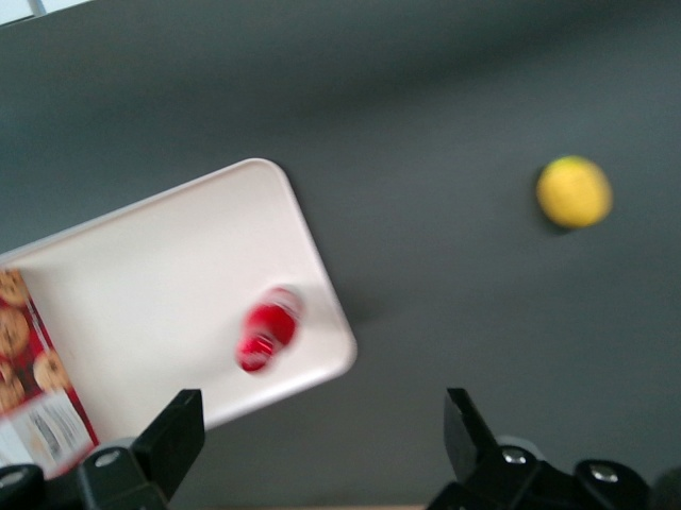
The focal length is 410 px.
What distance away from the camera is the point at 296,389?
0.492m

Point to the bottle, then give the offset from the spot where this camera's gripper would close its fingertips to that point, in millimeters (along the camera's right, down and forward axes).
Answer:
(266,332), offset (-61, 16, 216)

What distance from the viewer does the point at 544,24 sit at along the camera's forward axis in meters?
0.485

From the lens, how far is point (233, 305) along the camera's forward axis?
0.480 metres

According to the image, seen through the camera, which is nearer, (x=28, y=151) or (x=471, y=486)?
(x=471, y=486)

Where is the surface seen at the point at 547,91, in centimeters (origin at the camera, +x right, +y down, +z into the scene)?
(24.4, -19.8, 49.1)

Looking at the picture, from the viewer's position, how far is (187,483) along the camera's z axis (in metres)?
0.489

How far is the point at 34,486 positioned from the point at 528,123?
0.537 m

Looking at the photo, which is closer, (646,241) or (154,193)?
(154,193)

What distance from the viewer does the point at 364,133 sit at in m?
0.480

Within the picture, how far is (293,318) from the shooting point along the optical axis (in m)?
0.429

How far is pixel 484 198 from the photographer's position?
49.4 cm

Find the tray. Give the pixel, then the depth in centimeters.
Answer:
(149, 308), 47.5 centimeters

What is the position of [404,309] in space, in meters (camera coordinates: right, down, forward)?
(0.072, 0.065, 0.495)

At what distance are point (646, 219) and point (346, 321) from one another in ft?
1.304

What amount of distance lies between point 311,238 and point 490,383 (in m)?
0.284

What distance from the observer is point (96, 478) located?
0.299 ft

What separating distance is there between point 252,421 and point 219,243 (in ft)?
0.711

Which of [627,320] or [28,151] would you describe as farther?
[627,320]
